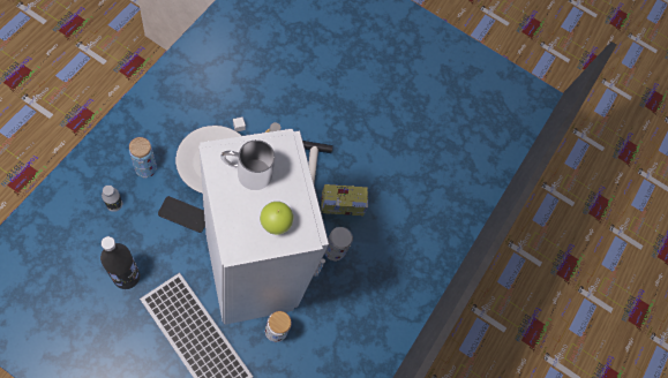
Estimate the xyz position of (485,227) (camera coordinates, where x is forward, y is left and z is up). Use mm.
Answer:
(1928, -458, -118)

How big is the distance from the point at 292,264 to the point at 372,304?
1.898ft

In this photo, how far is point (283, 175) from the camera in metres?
1.294

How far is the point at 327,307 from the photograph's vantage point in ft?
5.865

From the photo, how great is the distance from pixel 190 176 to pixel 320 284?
503 millimetres

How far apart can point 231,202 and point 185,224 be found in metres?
0.606

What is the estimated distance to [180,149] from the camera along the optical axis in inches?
74.19

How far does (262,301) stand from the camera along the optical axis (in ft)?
5.107

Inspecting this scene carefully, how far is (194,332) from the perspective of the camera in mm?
1681

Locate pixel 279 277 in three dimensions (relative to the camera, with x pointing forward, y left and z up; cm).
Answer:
(137.2, 12.0, -19.5)

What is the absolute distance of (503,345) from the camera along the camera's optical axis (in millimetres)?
2565

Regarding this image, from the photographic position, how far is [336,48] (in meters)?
2.148

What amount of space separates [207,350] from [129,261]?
0.329 meters

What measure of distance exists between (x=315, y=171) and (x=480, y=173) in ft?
1.766

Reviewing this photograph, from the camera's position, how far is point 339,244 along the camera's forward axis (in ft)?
5.708

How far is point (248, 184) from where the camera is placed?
1.250m

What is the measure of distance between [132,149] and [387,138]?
2.626 feet

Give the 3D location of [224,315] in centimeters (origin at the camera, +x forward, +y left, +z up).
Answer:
(160.1, 28.5, -32.8)
